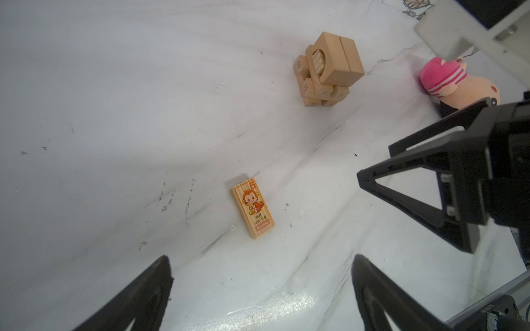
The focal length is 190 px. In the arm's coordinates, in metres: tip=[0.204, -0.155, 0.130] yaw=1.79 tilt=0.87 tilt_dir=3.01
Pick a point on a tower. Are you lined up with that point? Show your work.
Tower: at (328, 68)
Going straight down, the gripper lands at: (218, 248)
Gap right in the picture ≈ 0.124 m
Gap up in the picture ≈ 0.212 m
Picture right, in the arm's axes = (cos(yaw), sin(yaw)) = (cos(1.79), sin(1.79)) = (-0.217, 0.976)
Picture up, in the arm's axes = (-sin(yaw), cos(yaw)) = (-0.976, -0.217)
Move = gap right * picture right + gap up * picture up = 0.124 * (-0.217, 0.976) + 0.212 * (-0.976, -0.217) = (-0.234, 0.075) m
Goal = tip + move = (0.204, -0.155) + (-0.234, 0.075) = (-0.030, -0.080) m
Distance to move = sqrt((-0.234)^2 + 0.075^2) = 0.246 m
Lined up (within 0.02 m)? 0.246 >= 0.02, so no
